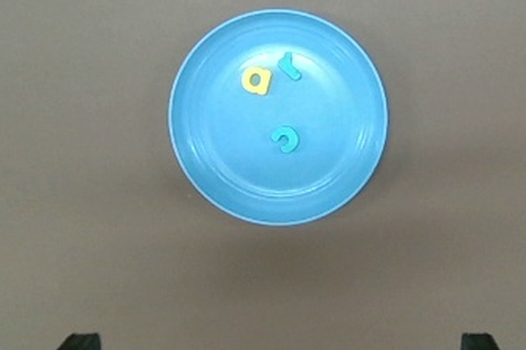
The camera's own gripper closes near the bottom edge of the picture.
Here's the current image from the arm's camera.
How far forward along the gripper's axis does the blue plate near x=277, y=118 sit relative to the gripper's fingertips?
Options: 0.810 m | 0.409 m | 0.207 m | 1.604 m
0.409 m
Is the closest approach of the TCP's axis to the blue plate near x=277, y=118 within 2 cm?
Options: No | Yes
No
